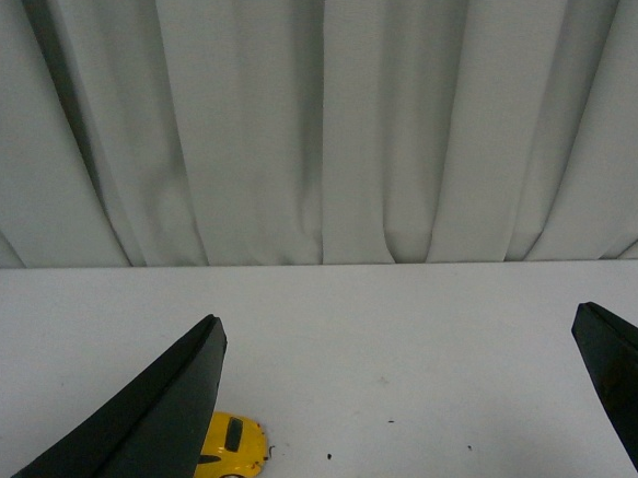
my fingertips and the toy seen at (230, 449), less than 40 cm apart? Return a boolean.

true

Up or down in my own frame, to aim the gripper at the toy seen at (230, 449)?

down

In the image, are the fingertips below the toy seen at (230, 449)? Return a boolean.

false

